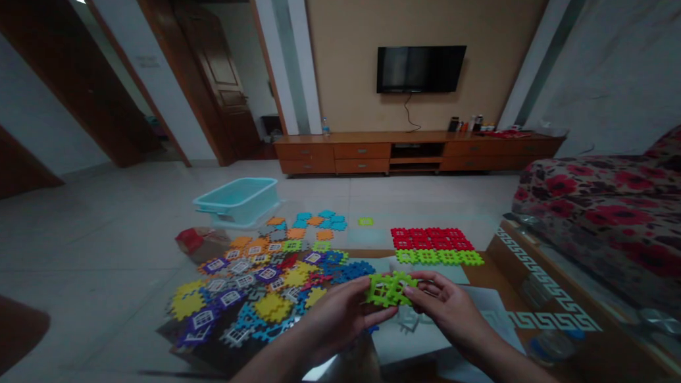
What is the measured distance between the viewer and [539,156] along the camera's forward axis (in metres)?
1.659

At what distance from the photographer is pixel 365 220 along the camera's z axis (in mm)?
721

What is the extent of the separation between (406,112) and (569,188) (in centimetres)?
150.2

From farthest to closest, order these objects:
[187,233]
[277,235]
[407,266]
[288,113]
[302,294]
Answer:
1. [288,113]
2. [187,233]
3. [277,235]
4. [407,266]
5. [302,294]

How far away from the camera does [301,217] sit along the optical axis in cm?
76.8

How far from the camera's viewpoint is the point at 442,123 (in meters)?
1.984

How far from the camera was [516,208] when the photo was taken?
116.8 cm

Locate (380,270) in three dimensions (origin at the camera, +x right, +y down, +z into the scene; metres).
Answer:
(0.104, 0.271, 0.523)

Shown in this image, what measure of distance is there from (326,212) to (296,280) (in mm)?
347

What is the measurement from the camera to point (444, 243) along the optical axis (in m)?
0.570

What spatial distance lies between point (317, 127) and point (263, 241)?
1.800 meters

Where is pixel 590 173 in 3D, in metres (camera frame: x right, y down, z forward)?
(1.149, -0.111, 0.833)

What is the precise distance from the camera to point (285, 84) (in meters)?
1.797

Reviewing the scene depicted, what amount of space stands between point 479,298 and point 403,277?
620 mm

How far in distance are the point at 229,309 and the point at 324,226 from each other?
34.6 cm

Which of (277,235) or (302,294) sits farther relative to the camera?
(277,235)

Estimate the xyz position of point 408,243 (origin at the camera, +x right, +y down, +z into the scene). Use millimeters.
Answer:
(201, 200, 585)

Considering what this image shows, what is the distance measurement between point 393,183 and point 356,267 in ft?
4.977

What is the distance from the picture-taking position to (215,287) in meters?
0.509

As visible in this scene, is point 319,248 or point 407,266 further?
point 319,248

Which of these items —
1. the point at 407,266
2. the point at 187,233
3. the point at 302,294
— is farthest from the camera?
the point at 187,233

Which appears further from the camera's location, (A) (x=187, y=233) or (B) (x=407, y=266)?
(A) (x=187, y=233)

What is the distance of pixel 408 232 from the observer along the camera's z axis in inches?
24.98
